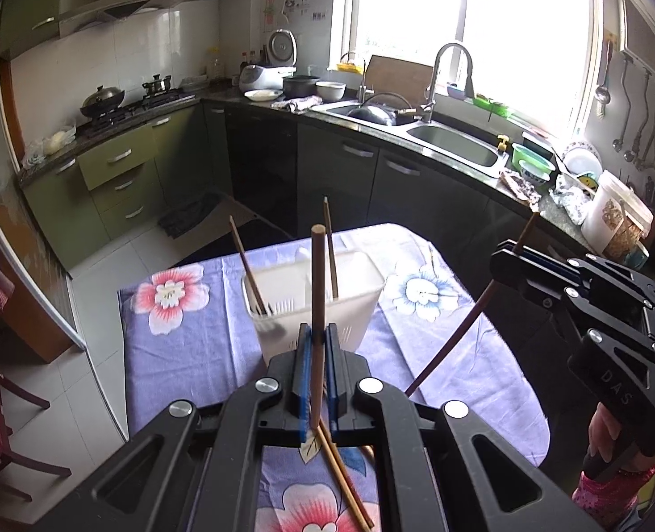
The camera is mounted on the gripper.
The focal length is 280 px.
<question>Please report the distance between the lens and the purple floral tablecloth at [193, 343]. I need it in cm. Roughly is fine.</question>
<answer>38 centimeters</answer>
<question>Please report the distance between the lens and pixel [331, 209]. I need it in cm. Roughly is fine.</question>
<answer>123 centimeters</answer>
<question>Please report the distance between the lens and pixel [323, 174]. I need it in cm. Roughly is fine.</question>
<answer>114 centimeters</answer>
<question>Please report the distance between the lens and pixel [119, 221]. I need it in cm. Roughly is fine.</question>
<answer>142 centimeters</answer>
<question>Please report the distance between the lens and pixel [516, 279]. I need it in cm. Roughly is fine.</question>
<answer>12 centimeters</answer>
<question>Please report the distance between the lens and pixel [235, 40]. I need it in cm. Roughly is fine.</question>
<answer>153 centimeters</answer>
